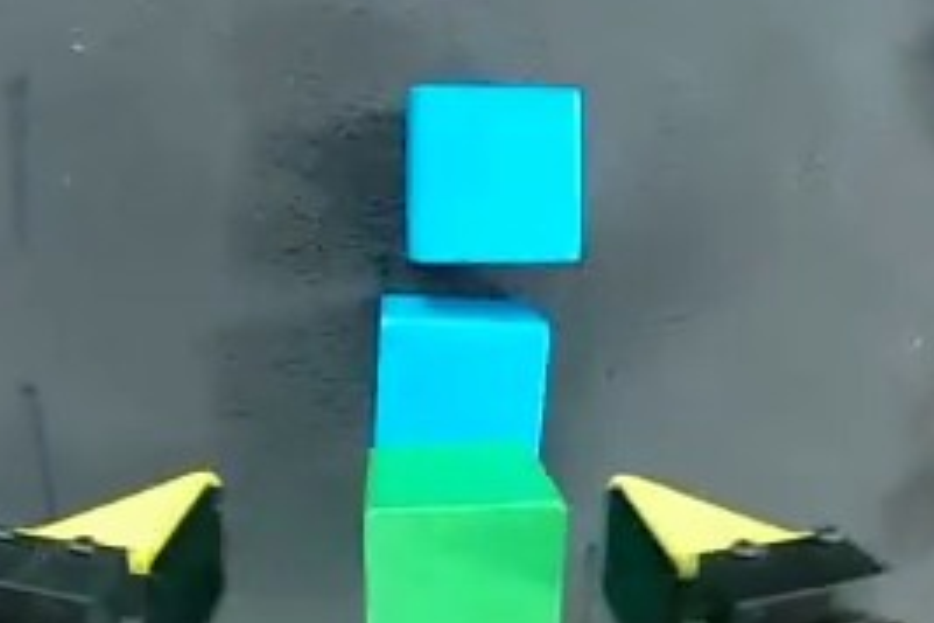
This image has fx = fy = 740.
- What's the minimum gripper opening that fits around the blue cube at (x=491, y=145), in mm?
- 30 mm
